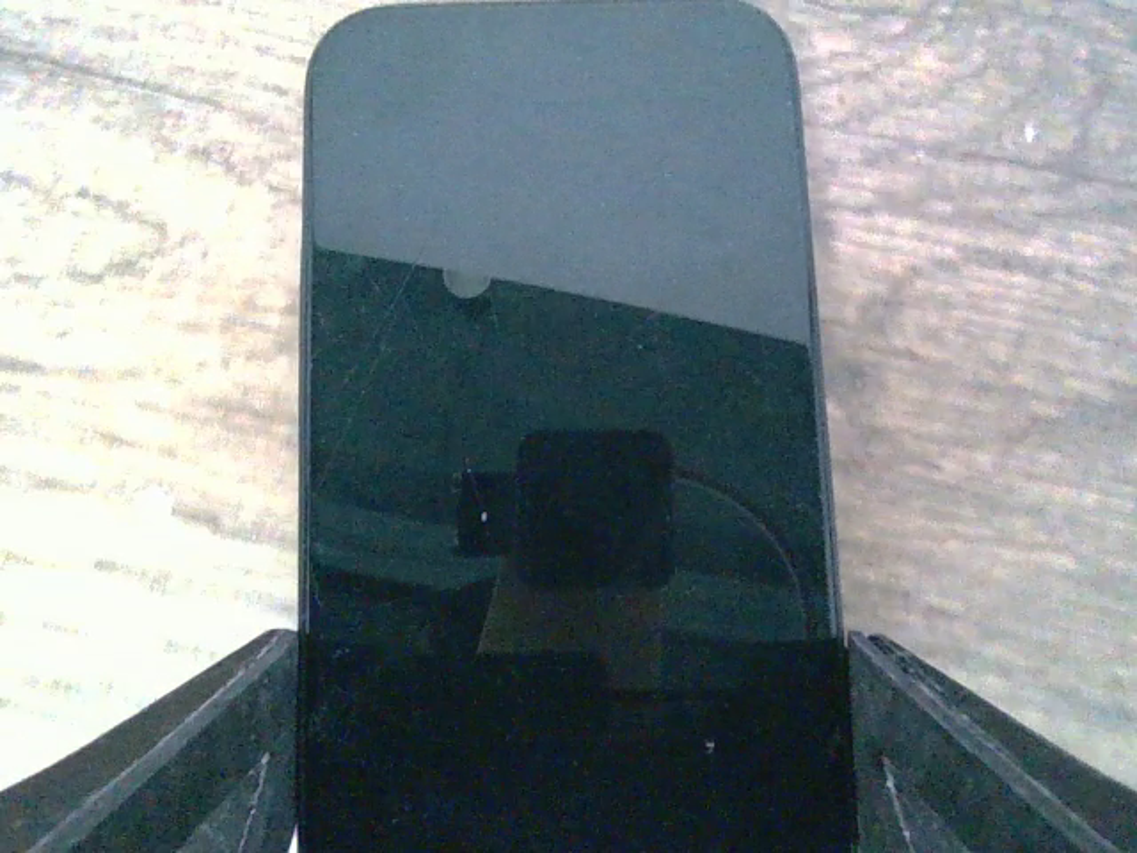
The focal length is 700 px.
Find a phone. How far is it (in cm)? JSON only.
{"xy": [574, 638], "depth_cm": 9.2}
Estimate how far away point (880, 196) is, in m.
0.105
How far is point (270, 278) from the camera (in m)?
0.106
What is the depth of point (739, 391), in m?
0.096
